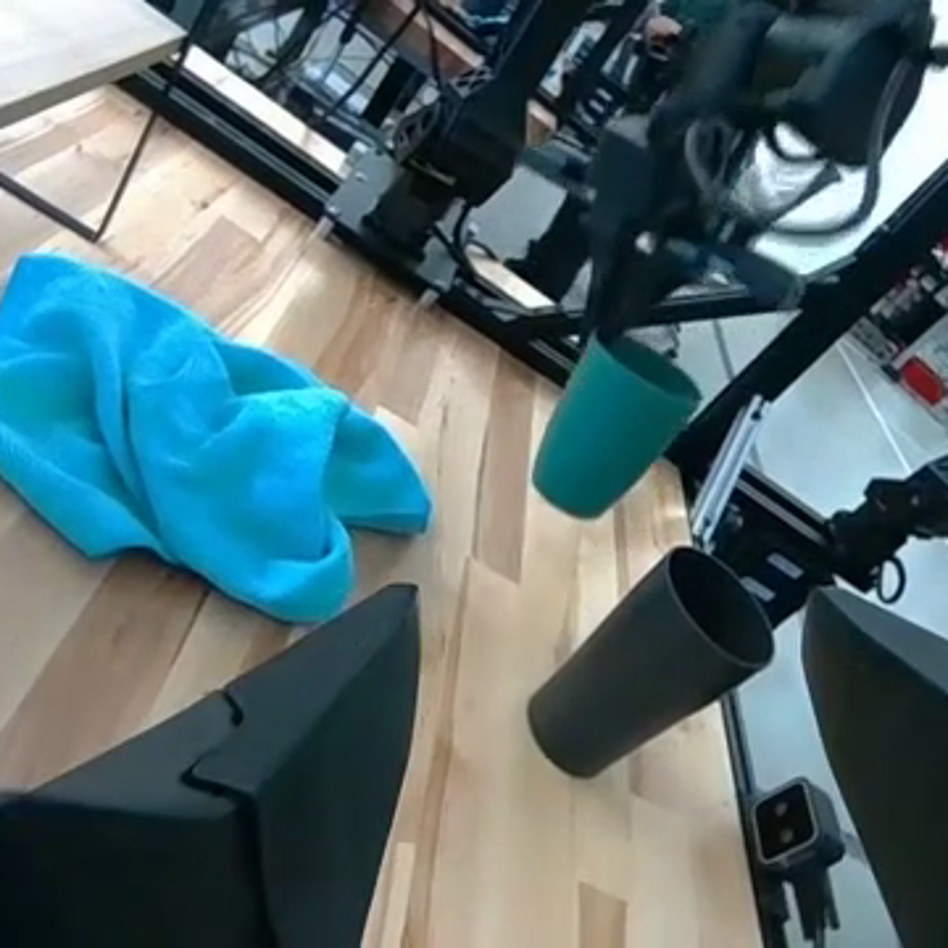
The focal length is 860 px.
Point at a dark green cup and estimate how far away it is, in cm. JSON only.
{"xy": [646, 404], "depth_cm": 50.3}
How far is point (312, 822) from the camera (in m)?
0.070
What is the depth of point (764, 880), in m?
0.515
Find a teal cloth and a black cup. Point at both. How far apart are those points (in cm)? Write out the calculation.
Teal cloth: at (167, 438), depth: about 40.7 cm
Black cup: at (683, 641), depth: about 41.6 cm
Difference in the image plane: about 26.7 cm
Depth difference = 41.6 - 40.7 = 0.9 cm
Total distance = sqrt(difference in the image plane^2 + depth difference^2) = sqrt(26.7^2 + 0.9^2) = 26.7 cm
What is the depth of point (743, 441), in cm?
84.4
